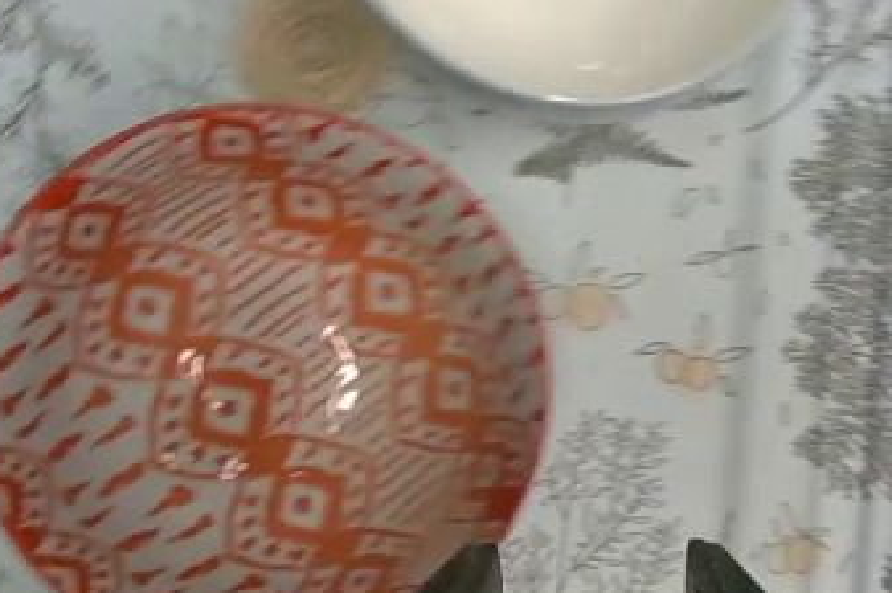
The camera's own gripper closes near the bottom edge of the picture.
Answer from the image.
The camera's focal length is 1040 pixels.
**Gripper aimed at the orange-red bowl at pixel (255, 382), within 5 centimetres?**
nope

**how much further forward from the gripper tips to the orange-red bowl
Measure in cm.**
9.5 centimetres

